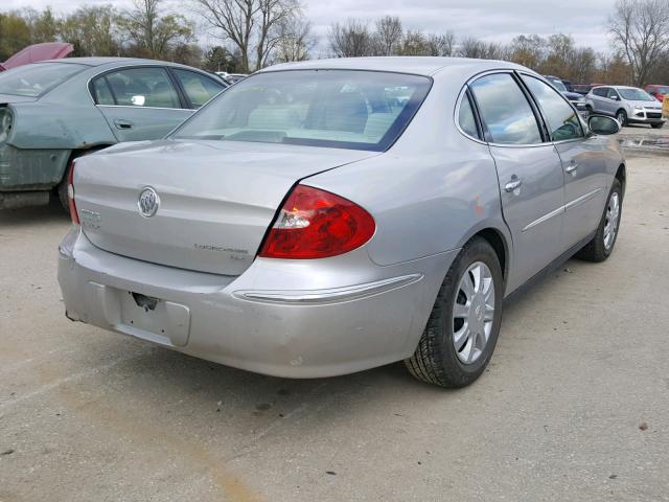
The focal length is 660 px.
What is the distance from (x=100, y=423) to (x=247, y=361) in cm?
78

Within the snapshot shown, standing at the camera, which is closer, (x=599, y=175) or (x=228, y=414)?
(x=228, y=414)

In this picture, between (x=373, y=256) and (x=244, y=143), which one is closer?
(x=373, y=256)

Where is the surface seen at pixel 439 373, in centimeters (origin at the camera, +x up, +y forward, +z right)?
(-55, 295, 47)

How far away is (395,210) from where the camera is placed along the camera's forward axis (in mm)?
2541

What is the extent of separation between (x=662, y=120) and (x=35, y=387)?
2700 centimetres

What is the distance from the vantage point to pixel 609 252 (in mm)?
5598

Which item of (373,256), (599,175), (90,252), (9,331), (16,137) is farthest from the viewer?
(16,137)

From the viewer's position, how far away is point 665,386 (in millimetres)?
3197

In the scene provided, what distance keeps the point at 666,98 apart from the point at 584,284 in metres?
26.8

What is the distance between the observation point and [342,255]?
2.41 meters

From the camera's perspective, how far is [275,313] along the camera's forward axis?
92.9 inches

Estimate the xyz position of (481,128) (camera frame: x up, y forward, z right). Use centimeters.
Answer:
(62, 334, 74)

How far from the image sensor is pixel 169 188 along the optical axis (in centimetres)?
257

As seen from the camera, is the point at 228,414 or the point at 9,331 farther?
the point at 9,331

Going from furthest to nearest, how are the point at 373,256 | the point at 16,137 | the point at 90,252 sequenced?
the point at 16,137, the point at 90,252, the point at 373,256

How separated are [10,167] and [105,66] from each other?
150cm

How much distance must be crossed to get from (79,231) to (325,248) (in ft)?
4.27

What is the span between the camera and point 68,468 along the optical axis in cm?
245

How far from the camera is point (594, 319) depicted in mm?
4145

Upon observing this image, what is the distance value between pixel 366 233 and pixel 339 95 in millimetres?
1092

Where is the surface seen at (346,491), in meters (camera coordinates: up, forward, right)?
(-0.85, 2.34, 0.04)

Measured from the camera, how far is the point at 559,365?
11.2 feet
